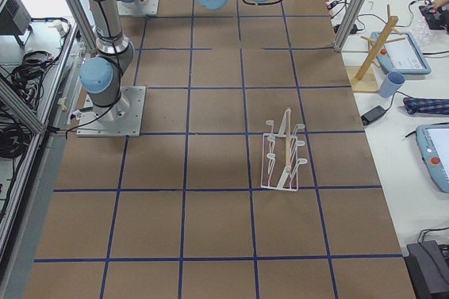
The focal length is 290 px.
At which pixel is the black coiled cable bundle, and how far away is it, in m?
(9, 142), 1.985 m
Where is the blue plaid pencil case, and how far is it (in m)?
(413, 105), 1.303 m
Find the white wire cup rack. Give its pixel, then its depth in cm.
(280, 154), 112.4 cm
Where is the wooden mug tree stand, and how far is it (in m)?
(365, 76), 1.399 m
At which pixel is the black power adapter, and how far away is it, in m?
(378, 111), 1.303 m
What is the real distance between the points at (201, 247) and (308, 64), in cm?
95.3
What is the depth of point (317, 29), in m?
1.487
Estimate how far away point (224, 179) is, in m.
1.083
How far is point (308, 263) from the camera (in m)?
0.935
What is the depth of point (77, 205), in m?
1.035
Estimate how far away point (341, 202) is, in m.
1.031
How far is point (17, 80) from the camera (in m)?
2.107
